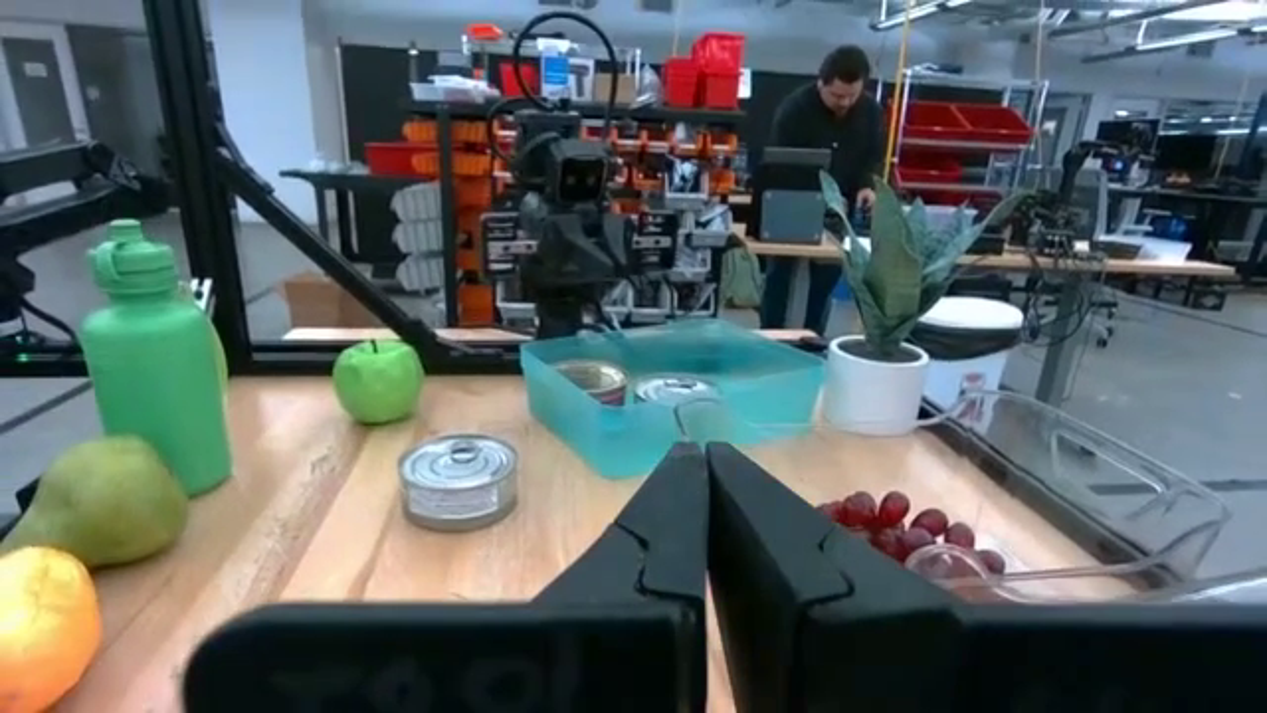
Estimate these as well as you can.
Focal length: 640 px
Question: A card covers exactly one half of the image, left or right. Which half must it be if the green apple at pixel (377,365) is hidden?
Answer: left

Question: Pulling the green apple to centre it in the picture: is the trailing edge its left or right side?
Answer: left

